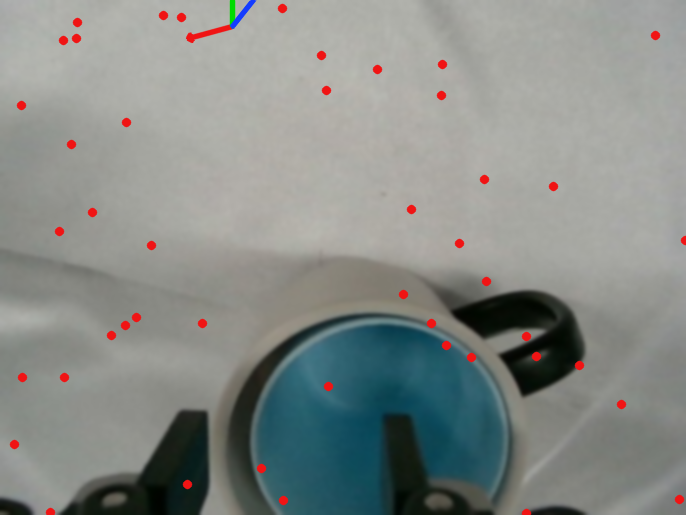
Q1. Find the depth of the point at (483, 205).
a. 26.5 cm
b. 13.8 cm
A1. a. 26.5 cm

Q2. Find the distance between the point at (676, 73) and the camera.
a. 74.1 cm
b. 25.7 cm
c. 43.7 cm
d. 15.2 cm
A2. b. 25.7 cm

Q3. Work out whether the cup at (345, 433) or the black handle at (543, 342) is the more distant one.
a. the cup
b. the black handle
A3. a. the cup

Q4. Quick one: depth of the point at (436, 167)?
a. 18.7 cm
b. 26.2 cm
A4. b. 26.2 cm

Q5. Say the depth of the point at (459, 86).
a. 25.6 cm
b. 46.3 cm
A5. a. 25.6 cm

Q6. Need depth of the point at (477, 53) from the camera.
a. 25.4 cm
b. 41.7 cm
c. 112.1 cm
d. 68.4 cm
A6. a. 25.4 cm

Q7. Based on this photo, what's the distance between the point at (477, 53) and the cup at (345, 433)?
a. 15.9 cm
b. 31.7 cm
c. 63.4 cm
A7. a. 15.9 cm

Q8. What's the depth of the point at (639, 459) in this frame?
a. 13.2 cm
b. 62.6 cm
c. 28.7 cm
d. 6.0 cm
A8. c. 28.7 cm

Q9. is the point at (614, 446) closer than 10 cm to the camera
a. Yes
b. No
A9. b. No

